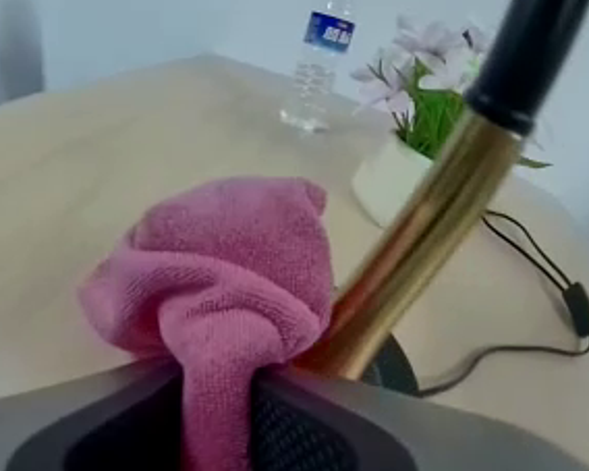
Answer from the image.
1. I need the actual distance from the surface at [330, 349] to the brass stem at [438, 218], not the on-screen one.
~2.7 inches.
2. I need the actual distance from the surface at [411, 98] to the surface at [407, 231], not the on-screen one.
~8.0 inches.
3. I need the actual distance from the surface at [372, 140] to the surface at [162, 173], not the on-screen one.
~15.1 inches.
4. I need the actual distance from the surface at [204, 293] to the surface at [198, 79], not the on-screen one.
~20.9 inches.
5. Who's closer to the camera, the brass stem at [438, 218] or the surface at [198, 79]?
The brass stem at [438, 218].
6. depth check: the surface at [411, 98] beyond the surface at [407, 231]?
Yes.
